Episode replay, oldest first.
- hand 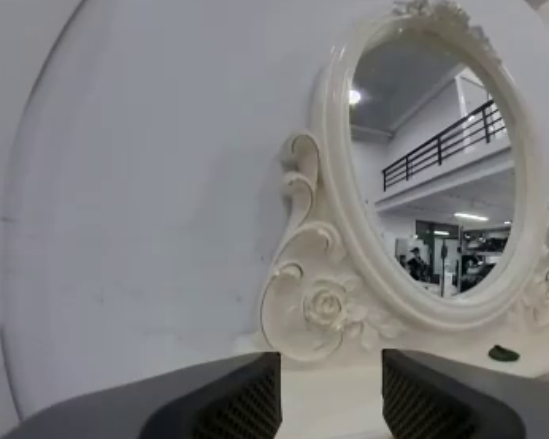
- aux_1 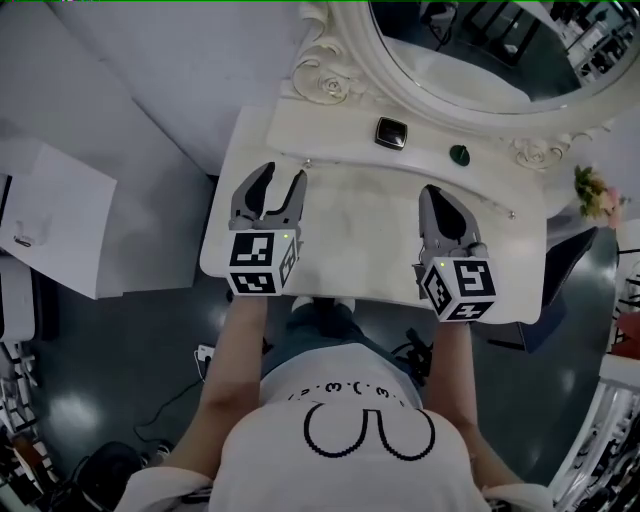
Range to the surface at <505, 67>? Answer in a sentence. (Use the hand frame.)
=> As far as I can tell, the surface at <505, 67> is 35 cm from the camera.
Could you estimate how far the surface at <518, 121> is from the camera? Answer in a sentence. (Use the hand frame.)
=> The surface at <518, 121> lies at roughly 37 cm from the camera.
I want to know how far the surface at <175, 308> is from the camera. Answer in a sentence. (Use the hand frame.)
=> In camera coordinates, the surface at <175, 308> has a depth of 34 cm.
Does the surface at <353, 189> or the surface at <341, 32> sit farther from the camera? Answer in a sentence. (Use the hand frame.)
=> Checking the surface at <353, 189> against the surface at <341, 32>, the farther from the camera turns out to be the surface at <341, 32>.
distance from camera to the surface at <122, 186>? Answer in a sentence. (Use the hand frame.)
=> As far as I can tell, the surface at <122, 186> is 36 cm from the camera.
